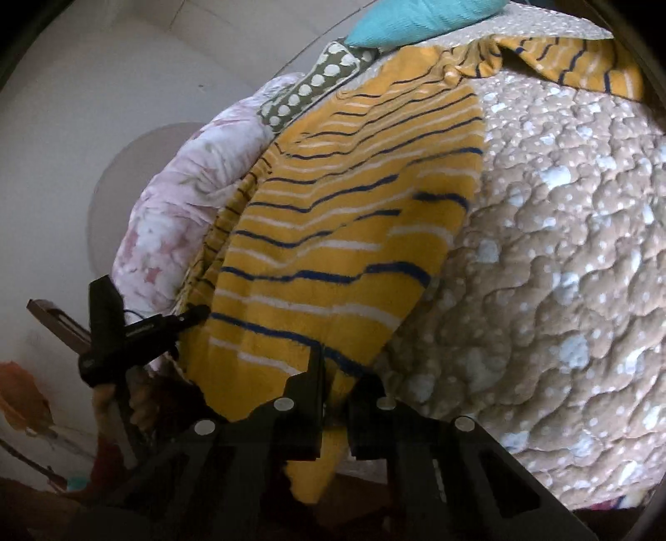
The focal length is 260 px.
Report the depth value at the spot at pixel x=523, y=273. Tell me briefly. It's 0.083 m away.
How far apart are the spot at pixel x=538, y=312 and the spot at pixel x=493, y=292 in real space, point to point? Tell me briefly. roughly 0.022 m
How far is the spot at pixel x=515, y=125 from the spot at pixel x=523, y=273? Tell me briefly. Straight line: 0.109 m.
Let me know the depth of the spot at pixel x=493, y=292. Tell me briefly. The camera is 0.090 m from the spot at pixel x=493, y=292.
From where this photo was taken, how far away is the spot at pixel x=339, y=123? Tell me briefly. Maybe 0.270 m.
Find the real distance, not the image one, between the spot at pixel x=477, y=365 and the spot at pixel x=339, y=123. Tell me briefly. Straight line: 0.300 m.
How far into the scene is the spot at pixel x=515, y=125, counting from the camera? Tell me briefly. Roughly 0.107 m from the viewpoint.
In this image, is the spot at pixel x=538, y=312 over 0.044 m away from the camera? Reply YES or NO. YES
